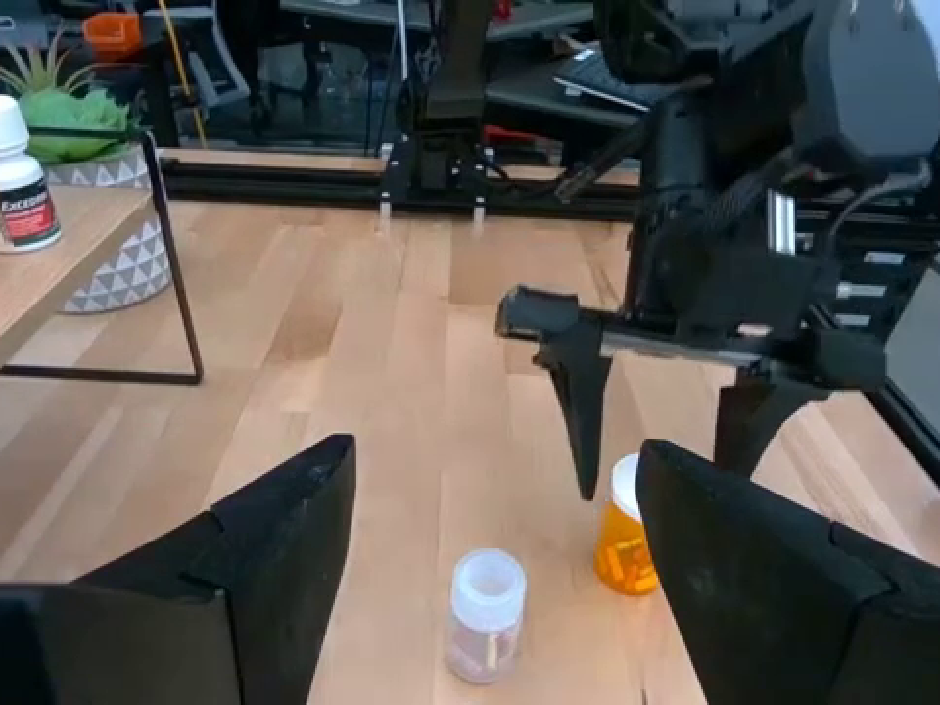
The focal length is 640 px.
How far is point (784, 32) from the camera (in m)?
0.246
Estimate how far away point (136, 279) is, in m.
0.539
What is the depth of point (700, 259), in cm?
27.5
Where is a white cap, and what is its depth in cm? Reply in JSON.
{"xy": [490, 584], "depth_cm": 28.0}
